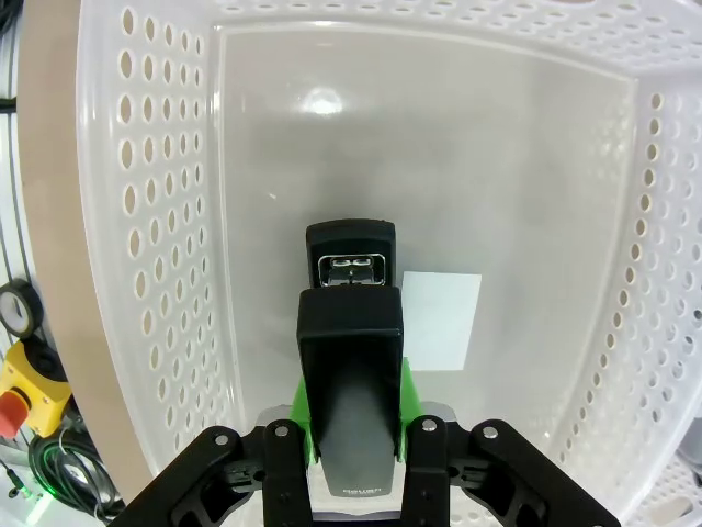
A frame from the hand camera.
Input: Report the depth value at pixel column 303, row 312.
Output: Around 9.7 cm.
Input: Checking: how far is pixel column 72, row 187 from my camera right now?
Output: Around 14.8 cm.
Input: depth of pixel column 615, row 26
Output: Around 9.3 cm.
Input: Please tell me whether pixel column 137, row 101 or pixel column 507, row 394 is farther from the camera.
Output: Pixel column 507, row 394.
Input: What distance is pixel column 573, row 88 from the camera at?
Output: Around 14.0 cm.
Input: Along the viewing direction, how far away is pixel column 541, row 293?
Output: Around 17.4 cm.
Input: Estimate the distance that separates pixel column 615, row 26 and pixel column 137, row 101.
Output: Around 14.9 cm.
